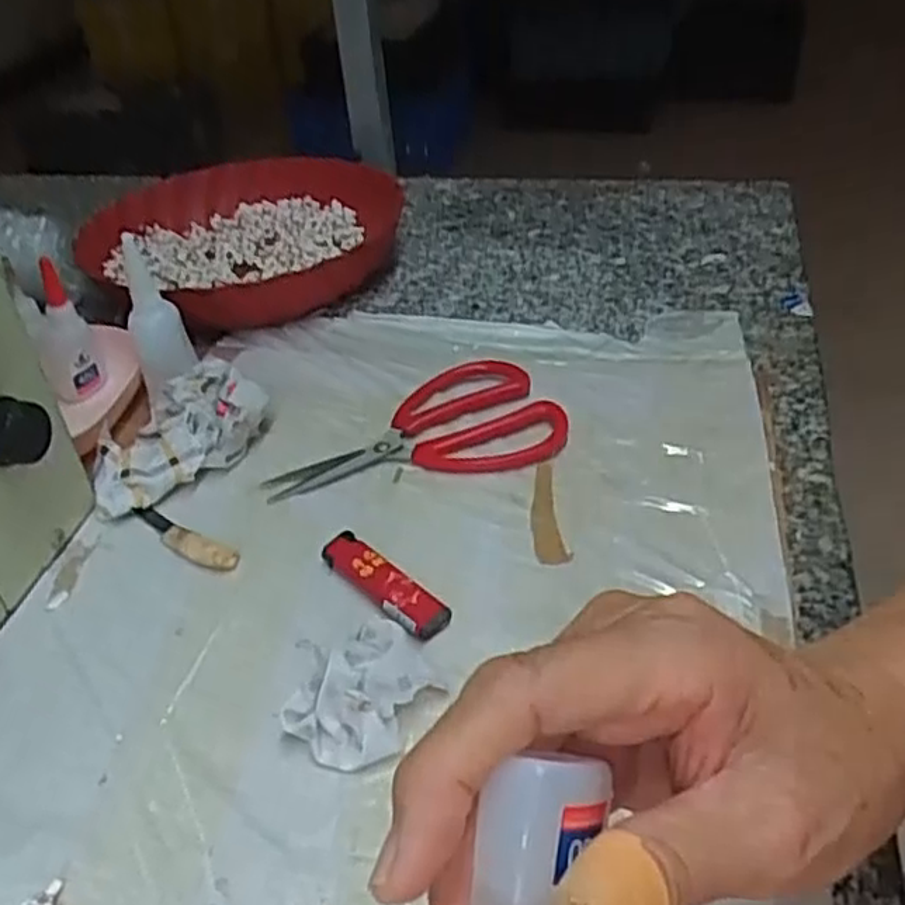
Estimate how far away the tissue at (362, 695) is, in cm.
36.2
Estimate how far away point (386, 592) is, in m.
0.402
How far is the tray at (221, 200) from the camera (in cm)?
69.0
